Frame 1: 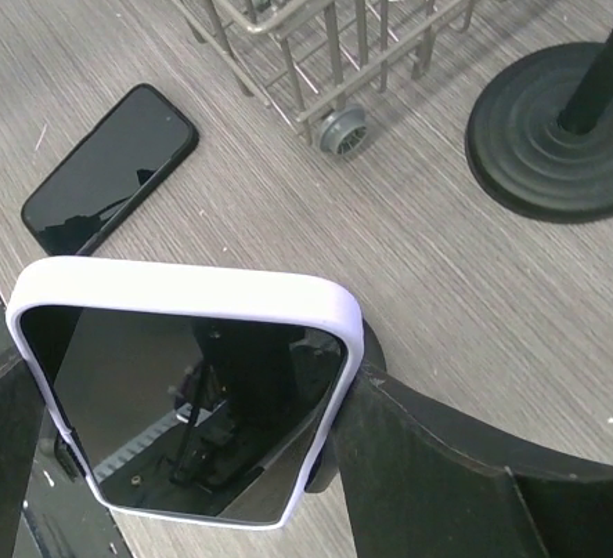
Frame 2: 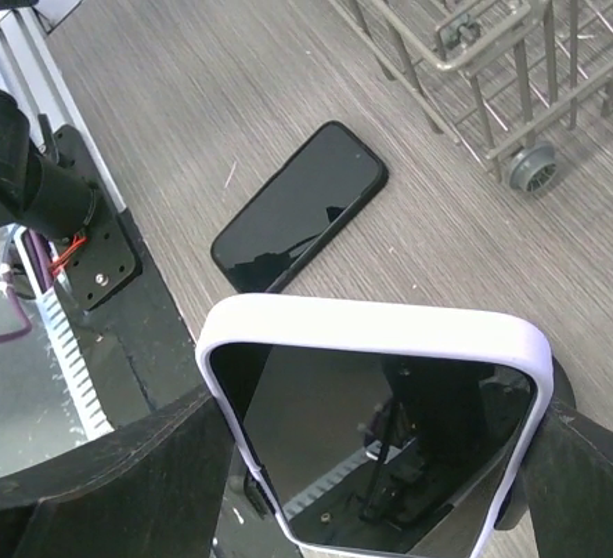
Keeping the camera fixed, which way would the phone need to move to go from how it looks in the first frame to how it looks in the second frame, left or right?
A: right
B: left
A
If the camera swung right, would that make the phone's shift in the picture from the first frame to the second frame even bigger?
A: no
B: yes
A
